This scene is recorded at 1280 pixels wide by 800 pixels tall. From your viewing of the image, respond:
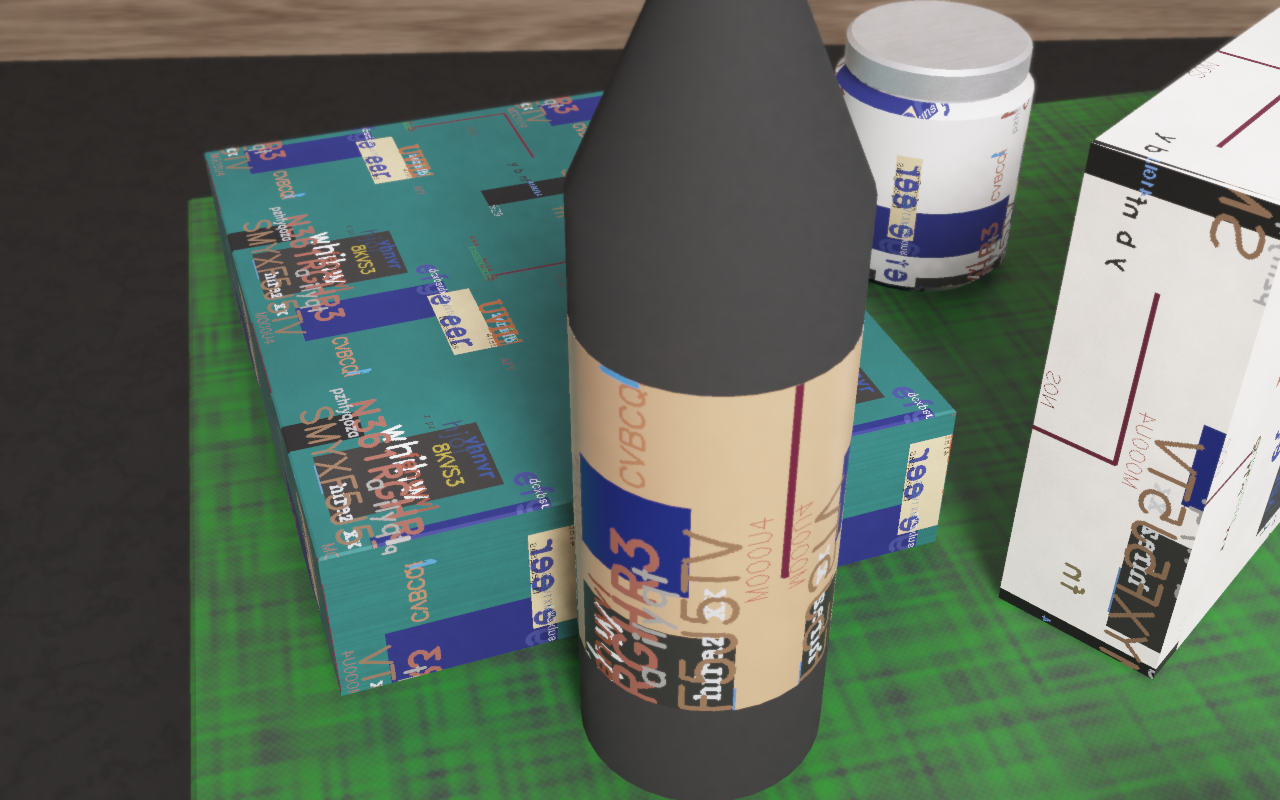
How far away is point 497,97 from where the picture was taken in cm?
274.9

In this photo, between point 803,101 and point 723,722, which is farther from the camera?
point 723,722

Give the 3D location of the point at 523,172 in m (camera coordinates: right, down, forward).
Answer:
(-0.050, -0.097, 0.629)

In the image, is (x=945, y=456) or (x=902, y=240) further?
(x=902, y=240)

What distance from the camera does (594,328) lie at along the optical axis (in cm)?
35.6

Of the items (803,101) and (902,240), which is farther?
(902,240)

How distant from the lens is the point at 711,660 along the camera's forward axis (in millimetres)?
402

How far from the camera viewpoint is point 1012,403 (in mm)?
598

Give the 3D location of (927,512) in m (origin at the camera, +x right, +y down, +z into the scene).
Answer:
(0.101, 0.040, 0.519)

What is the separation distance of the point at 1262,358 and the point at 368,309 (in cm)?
30.5

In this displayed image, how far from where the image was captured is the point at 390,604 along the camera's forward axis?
45.6 centimetres

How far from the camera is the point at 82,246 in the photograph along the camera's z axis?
231.3 cm

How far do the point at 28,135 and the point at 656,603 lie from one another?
2535 mm

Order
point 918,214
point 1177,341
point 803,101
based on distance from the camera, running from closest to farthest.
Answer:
point 803,101 → point 1177,341 → point 918,214

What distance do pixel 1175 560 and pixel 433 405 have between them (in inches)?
9.53

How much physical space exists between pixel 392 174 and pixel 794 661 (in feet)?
1.018

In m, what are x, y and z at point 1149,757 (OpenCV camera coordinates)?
(0.156, 0.110, 0.452)

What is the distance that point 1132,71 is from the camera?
2846mm

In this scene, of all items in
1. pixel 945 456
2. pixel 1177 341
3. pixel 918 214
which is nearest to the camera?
pixel 1177 341

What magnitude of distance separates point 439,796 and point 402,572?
0.068 metres

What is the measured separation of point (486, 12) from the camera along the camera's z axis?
287.1 centimetres

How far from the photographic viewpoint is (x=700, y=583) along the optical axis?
15.16 inches

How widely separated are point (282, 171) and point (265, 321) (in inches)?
4.60
